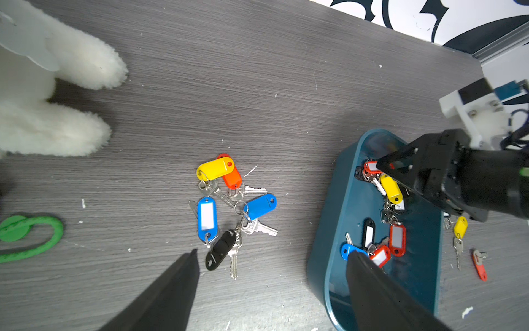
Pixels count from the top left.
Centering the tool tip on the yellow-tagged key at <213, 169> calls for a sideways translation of 3 inches left.
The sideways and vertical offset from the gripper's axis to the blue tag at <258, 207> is 1 inch left and 3 inches down.
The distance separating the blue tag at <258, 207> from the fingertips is 6 inches.
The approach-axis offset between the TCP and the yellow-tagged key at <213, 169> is 6 inches.
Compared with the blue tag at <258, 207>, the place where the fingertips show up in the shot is lower.
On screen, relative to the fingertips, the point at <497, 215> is higher.
